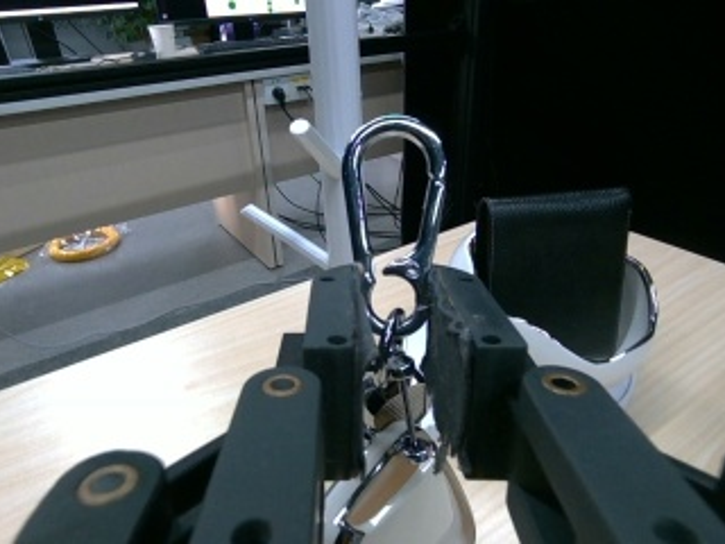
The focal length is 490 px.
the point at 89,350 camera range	1.37m
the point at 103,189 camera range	1.23m
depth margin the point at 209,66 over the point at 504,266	0.89m
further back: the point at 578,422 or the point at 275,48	the point at 275,48
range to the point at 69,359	1.34m
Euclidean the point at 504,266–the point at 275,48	1.18m
